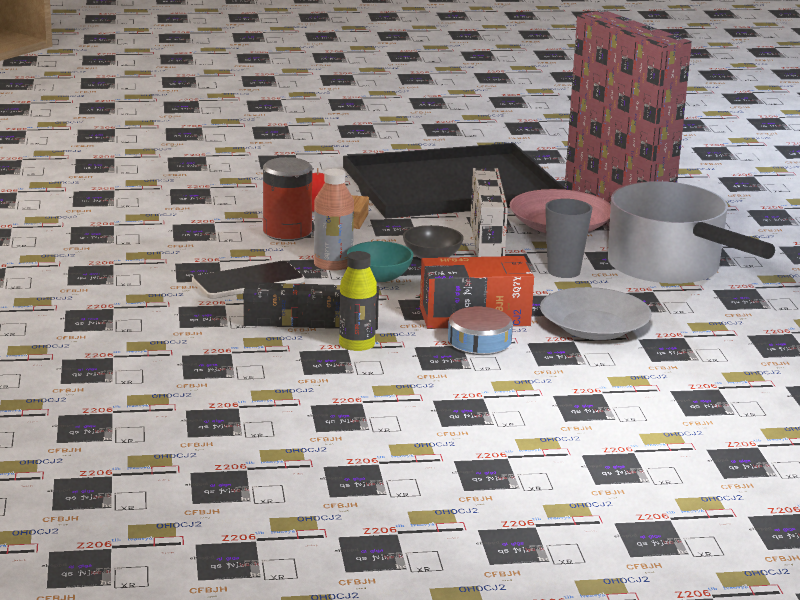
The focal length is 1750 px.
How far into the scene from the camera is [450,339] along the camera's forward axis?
91.24 inches

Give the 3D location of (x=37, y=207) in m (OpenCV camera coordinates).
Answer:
(-0.565, -0.144, 2.731)

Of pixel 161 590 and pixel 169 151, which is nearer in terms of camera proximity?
pixel 161 590

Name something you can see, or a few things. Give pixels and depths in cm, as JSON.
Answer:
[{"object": "box", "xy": [293, 305], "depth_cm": 234.7}]

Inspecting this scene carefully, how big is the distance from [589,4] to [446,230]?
4.944ft

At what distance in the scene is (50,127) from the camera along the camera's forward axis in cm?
308.0

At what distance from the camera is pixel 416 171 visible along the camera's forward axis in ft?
9.594

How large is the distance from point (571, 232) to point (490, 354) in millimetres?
292

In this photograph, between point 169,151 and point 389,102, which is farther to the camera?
point 389,102

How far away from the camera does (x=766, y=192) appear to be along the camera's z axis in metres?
2.893

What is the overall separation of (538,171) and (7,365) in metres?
1.041

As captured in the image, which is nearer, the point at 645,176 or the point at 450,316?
the point at 450,316

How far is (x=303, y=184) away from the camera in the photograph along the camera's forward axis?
2.606 metres

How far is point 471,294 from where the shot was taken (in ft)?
7.729

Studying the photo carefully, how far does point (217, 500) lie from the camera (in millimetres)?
1944

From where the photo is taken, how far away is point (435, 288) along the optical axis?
2.345 meters

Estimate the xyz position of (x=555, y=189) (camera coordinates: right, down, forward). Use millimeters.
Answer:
(247, -176, 2786)

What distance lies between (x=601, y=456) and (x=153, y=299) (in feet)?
2.327
